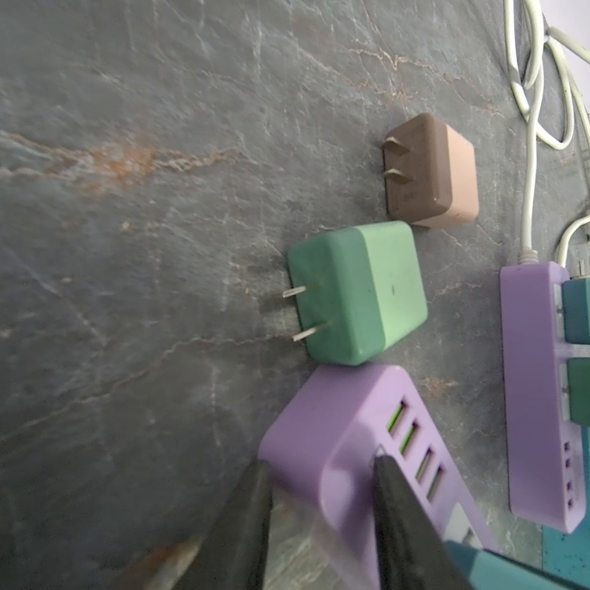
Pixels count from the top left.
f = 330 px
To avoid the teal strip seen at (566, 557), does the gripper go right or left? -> Left.
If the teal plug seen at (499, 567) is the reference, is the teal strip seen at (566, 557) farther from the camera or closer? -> Farther.
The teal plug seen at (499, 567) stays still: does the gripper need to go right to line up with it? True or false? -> True.
